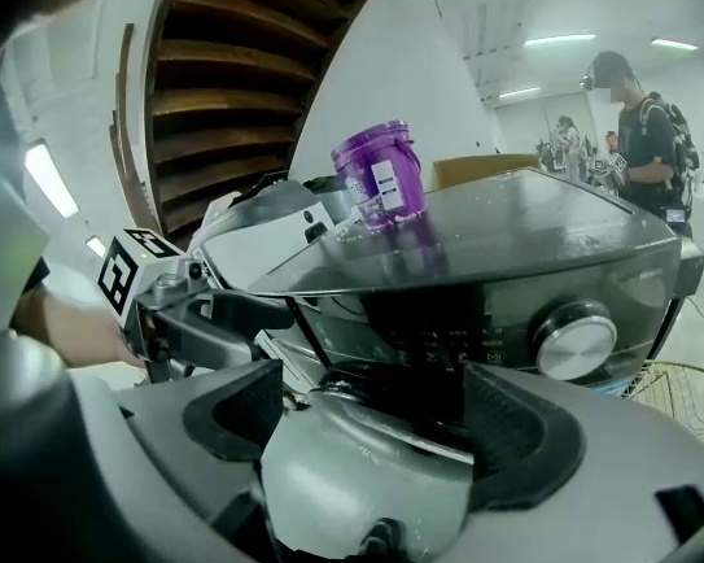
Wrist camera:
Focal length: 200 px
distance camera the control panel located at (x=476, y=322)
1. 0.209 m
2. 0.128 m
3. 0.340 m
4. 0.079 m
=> 2
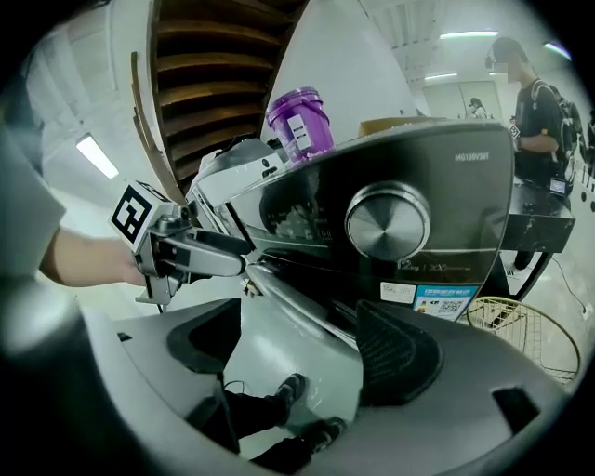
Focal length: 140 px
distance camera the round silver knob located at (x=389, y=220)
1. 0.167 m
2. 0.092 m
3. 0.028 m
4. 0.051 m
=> 2
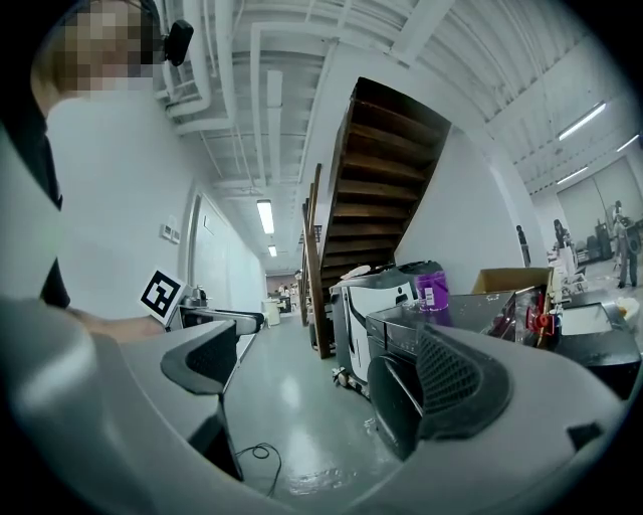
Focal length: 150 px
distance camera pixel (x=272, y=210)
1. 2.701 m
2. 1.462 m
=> 1
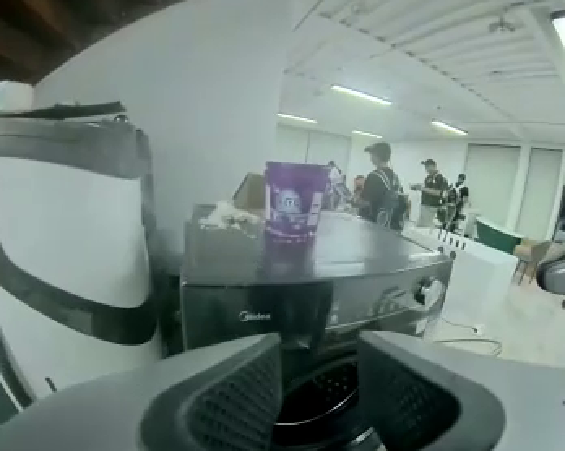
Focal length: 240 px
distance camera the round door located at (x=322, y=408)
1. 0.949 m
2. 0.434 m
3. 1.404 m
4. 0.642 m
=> 4
